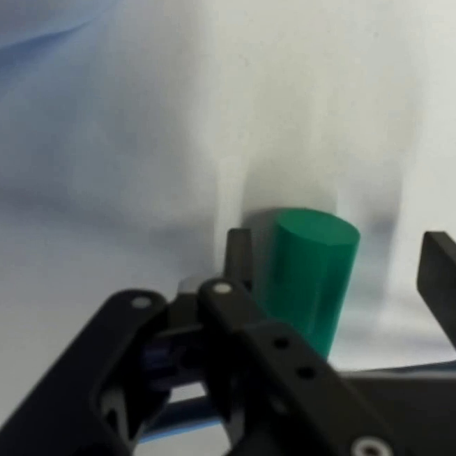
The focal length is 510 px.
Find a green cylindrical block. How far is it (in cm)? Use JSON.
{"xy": [313, 237], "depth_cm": 16.2}
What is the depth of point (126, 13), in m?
0.166
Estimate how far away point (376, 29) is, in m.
0.166
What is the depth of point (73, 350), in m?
0.100
